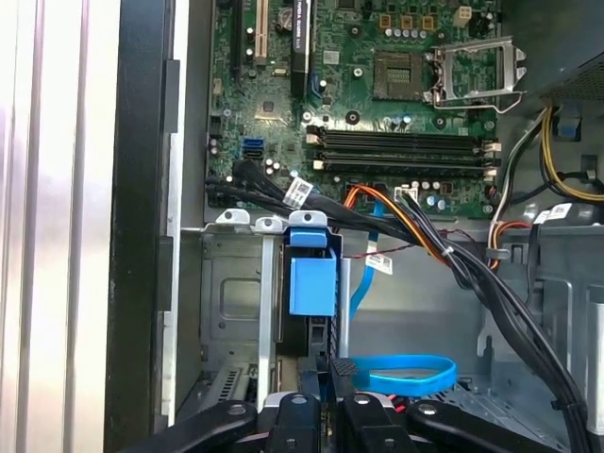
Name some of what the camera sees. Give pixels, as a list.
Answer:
- blue data cable (406, 374)

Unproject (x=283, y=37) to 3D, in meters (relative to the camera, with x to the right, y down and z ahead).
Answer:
(-0.014, -0.165, 0.314)

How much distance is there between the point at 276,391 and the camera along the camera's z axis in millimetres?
174

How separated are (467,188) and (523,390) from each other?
0.164 meters

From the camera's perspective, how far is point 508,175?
1.037 ft

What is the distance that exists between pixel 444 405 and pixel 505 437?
0.058 ft

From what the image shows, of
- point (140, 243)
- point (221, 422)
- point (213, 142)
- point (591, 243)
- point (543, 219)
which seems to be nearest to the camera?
point (221, 422)

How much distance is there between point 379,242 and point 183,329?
0.151 metres

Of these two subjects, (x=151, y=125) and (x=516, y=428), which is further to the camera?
(x=516, y=428)

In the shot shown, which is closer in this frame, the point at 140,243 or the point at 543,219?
the point at 140,243

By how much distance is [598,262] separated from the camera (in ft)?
0.689

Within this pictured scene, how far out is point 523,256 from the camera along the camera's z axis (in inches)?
10.54

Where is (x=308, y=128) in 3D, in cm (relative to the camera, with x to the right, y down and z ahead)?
(0.6, -8.2, 29.8)

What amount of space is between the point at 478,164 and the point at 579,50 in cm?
9.8

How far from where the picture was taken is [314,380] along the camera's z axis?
145 millimetres

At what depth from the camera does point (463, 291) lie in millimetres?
334

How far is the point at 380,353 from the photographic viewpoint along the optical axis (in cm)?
33.1

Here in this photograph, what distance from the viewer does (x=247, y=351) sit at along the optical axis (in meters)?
0.322
